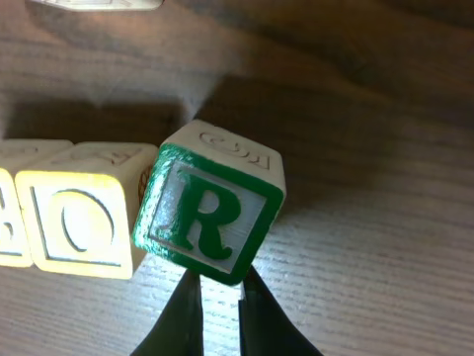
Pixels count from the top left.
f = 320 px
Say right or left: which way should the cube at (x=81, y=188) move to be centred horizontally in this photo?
right
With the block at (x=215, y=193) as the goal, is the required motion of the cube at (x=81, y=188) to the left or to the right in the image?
right
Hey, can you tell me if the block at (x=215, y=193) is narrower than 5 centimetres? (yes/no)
Yes
